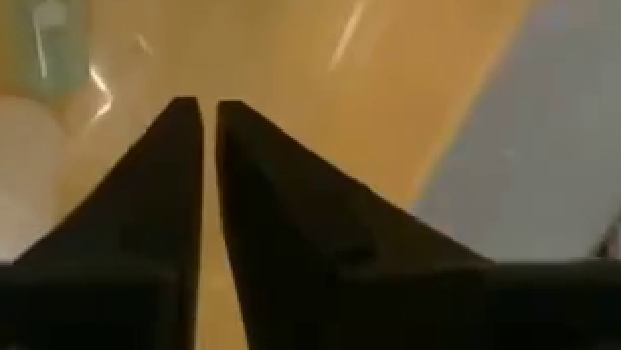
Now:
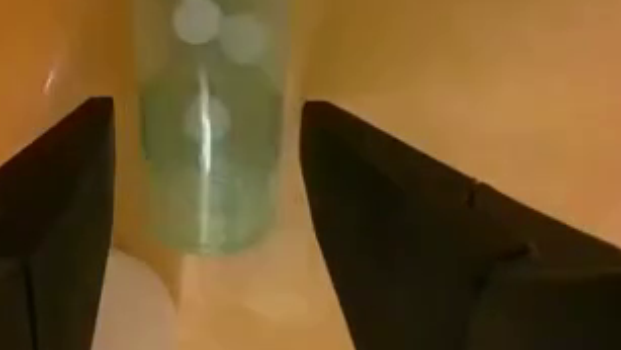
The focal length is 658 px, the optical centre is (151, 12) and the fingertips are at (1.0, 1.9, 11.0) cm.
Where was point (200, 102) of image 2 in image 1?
[46, 4]
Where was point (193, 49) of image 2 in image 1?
out of view
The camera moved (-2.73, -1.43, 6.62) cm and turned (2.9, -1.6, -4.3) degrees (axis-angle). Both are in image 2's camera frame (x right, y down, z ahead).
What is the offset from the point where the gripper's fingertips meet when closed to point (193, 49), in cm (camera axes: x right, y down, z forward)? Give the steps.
In image 1: out of view, so can't triangulate
Estimated depth ~ 9.7 cm
Right of the camera = (x - centre x) * depth / focal length = (193 - 151) * 9.7 / 658 = 0.6 cm
Down from the camera = (y - centre y) * depth / focal length = (49 - 12) * 9.7 / 658 = 0.5 cm
From the fingertips = (right, down, depth) - fingertips = (0.6, 0.5, 9.7) - (1.0, 1.9, 11.0) = (-0.4, -1.4, -1.3) cm
If I closed now, would that point be between the fingertips? maybe
